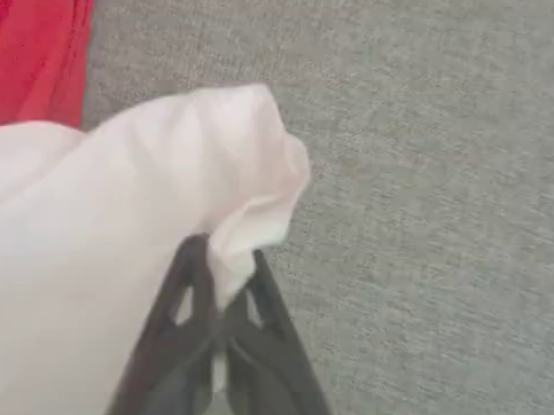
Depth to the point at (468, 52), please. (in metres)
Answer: 0.183 m
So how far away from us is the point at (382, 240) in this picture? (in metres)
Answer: 0.168 m
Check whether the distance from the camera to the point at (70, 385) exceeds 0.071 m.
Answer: Yes
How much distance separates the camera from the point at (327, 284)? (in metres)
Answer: 0.162 m
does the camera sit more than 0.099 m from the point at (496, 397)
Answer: Yes
